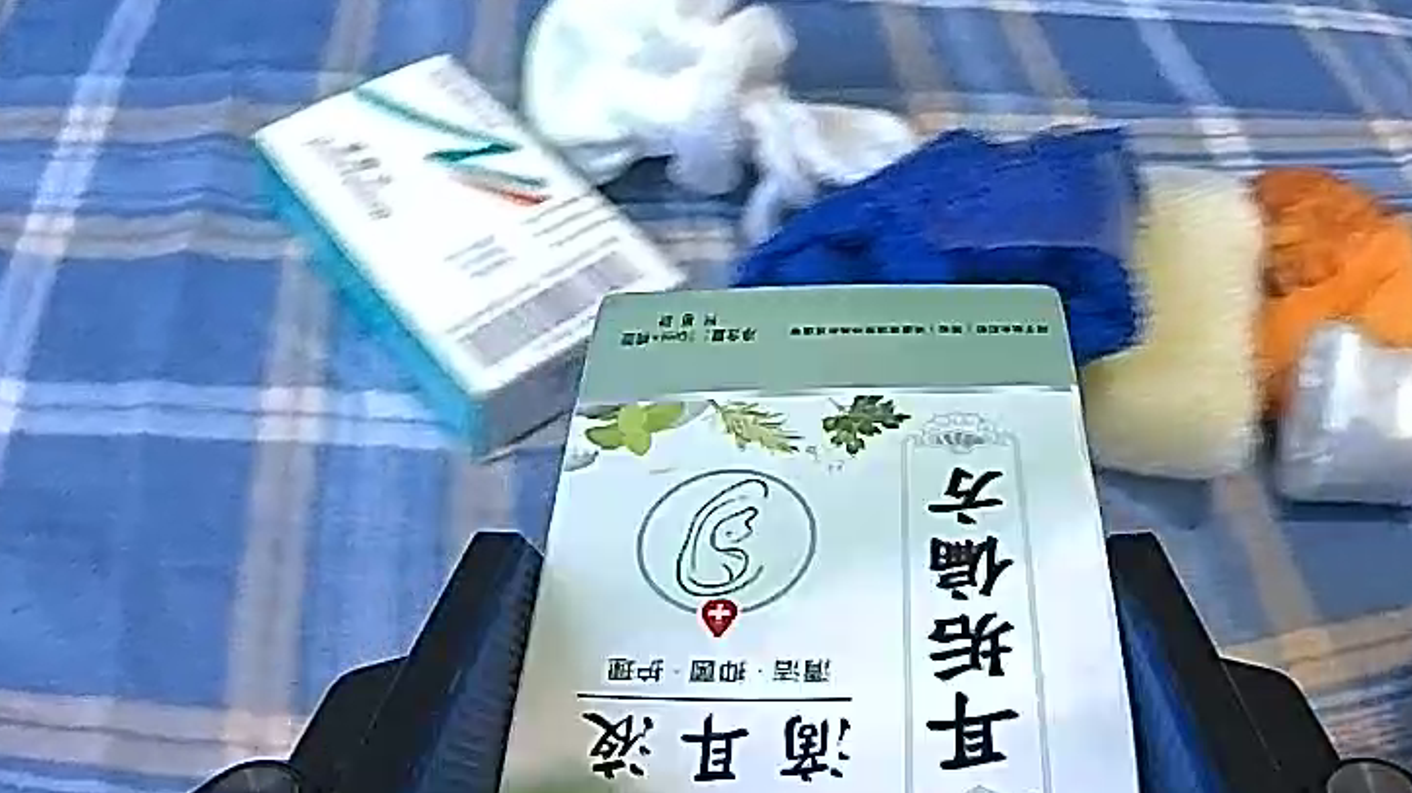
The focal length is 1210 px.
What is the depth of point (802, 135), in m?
0.247
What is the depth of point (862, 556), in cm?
11.2
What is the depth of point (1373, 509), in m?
0.240
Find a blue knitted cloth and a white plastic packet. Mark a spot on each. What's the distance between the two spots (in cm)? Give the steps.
Blue knitted cloth: pixel (966, 205), depth: about 21.6 cm
White plastic packet: pixel (1377, 425), depth: about 22.3 cm
Difference across the image: about 9.6 cm
Depth difference = 22.3 - 21.6 = 0.7 cm
Total distance = sqrt(difference across the image^2 + depth difference^2) = sqrt(9.6^2 + 0.7^2) = 9.6 cm
